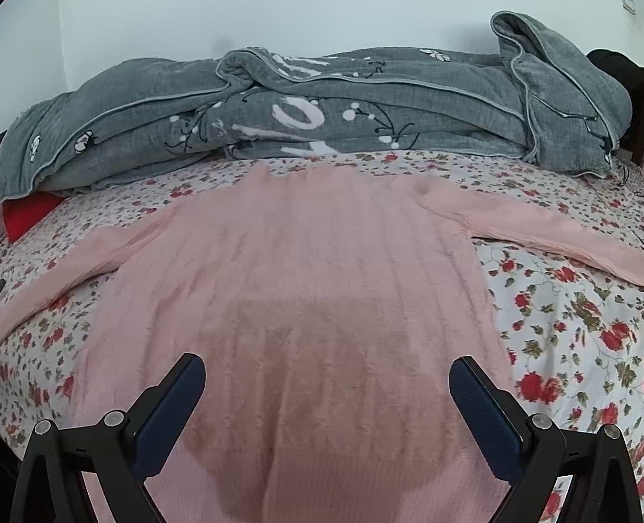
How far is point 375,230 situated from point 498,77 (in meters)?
0.482

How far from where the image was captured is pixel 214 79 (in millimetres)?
524

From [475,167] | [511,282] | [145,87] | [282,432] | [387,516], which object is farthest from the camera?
[145,87]

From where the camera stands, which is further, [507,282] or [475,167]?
[475,167]

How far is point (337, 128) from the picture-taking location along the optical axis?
49.4 centimetres

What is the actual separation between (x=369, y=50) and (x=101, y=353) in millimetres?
833

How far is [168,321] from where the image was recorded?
0.200 meters

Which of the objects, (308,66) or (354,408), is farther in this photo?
(308,66)

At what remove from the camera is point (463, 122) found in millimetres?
463

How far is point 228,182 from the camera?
0.471m

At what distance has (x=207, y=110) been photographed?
499mm

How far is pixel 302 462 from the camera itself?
128 millimetres

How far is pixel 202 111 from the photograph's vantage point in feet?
1.643

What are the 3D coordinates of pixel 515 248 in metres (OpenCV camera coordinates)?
(0.180, -0.014, 0.232)

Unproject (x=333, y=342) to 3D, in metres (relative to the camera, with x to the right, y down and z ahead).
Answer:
(0.007, 0.049, 0.174)

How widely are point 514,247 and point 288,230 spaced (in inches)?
8.84

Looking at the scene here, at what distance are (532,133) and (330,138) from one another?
0.396 metres

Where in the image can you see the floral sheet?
(584,321)
